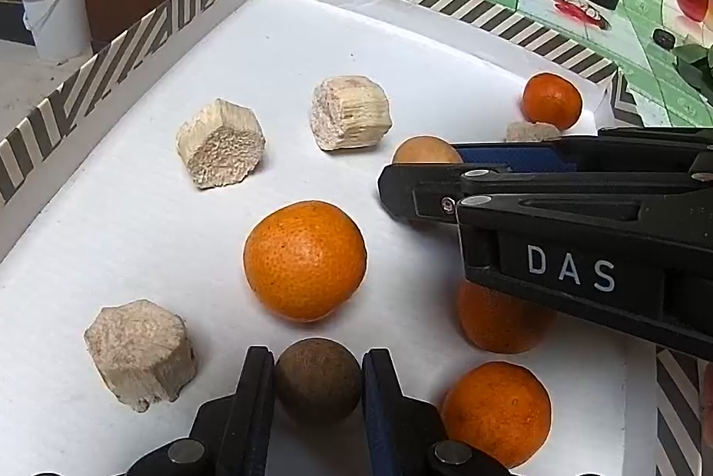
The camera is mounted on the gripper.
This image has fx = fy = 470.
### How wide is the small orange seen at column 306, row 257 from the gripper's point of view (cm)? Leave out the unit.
3.3

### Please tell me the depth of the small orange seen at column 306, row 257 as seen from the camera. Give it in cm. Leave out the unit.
12.0

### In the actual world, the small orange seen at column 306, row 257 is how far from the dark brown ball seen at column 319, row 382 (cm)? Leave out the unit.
3.1

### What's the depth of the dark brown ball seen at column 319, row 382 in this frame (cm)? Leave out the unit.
11.4

